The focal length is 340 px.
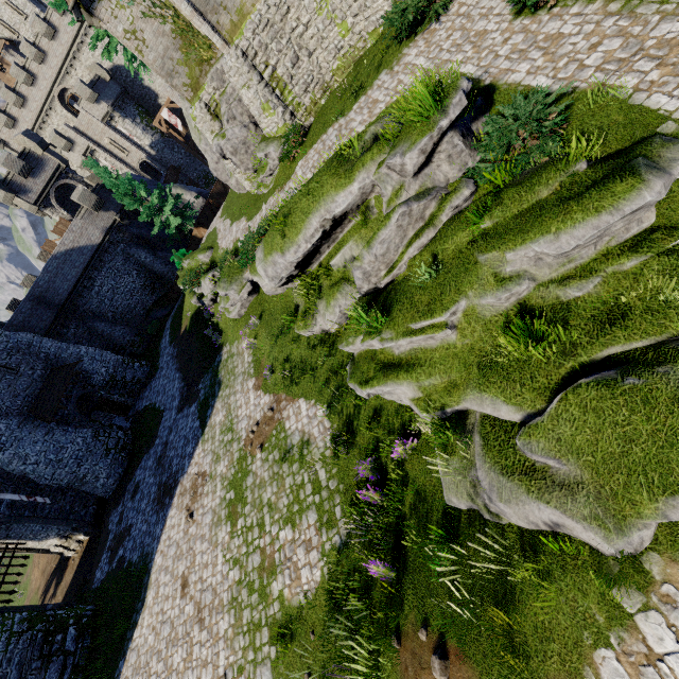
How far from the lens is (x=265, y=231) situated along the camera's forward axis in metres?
15.3

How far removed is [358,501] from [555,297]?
273 inches

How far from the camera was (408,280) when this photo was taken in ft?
26.6

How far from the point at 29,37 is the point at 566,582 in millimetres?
77255

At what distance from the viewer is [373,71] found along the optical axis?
1373cm

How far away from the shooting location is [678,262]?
4.72 meters

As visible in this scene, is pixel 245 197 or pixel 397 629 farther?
pixel 245 197

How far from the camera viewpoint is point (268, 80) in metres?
16.3

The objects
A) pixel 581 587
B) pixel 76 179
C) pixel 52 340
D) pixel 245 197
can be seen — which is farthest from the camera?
pixel 76 179

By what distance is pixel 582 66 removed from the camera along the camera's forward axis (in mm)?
7121

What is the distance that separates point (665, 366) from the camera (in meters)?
4.23

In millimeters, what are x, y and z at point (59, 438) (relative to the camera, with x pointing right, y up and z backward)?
(-18785, -6666, -22812)

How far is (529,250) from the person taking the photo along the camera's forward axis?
5.59 meters

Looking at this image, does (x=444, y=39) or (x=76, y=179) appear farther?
(x=76, y=179)

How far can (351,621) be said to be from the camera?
7848 millimetres

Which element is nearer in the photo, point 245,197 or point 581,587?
point 581,587

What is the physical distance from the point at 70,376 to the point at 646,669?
1308 inches

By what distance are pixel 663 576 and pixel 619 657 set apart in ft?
3.35

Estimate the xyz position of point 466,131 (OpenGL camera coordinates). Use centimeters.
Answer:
(294, 483, -786)

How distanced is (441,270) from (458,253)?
0.47 meters

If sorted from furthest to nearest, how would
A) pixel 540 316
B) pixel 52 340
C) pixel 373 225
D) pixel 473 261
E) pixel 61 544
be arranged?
pixel 52 340 > pixel 61 544 > pixel 373 225 > pixel 473 261 > pixel 540 316

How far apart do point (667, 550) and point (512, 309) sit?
366 cm

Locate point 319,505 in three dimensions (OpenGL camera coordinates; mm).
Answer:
(-585, -4948, -10117)
